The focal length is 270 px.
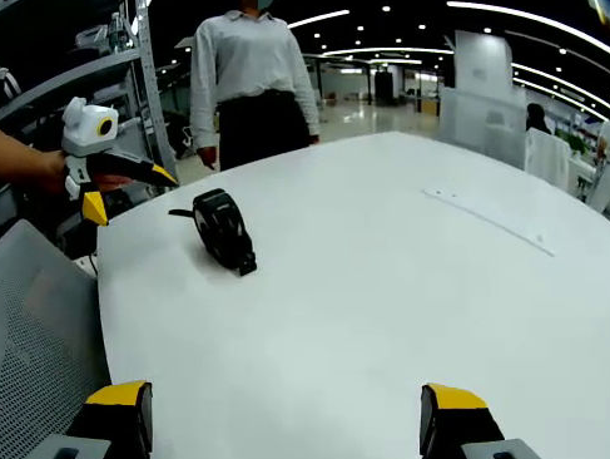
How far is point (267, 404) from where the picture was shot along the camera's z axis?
6.62 inches

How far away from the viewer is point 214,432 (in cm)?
14.6

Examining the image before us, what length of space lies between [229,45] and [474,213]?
0.980 metres

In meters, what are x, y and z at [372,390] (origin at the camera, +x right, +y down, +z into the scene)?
(0.053, 0.120, 0.170)

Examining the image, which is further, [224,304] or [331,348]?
[224,304]

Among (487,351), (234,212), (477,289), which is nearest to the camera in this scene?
(487,351)

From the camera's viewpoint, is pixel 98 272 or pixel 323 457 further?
pixel 98 272

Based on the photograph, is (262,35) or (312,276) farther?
(262,35)

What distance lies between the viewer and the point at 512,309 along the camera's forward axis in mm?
212

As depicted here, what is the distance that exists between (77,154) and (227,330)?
30.6cm

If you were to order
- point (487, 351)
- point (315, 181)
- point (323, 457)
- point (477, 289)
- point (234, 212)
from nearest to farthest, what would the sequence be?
point (323, 457)
point (487, 351)
point (477, 289)
point (234, 212)
point (315, 181)

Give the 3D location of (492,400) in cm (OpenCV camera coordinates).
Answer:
(15.6, 13.1, 14.0)

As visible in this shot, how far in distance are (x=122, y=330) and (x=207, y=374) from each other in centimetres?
14.2

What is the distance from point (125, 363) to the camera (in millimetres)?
205

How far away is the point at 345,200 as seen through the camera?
47.5 centimetres

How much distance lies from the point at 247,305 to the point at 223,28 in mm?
1063

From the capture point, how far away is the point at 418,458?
11.7 centimetres

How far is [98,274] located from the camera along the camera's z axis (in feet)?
1.158

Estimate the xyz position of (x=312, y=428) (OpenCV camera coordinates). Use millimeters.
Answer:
(8, 139, 149)

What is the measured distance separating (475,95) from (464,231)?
3.326 feet

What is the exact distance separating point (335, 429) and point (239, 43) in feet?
3.650

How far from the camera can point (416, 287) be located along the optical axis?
0.263 meters

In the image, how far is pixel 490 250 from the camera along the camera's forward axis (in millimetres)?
299
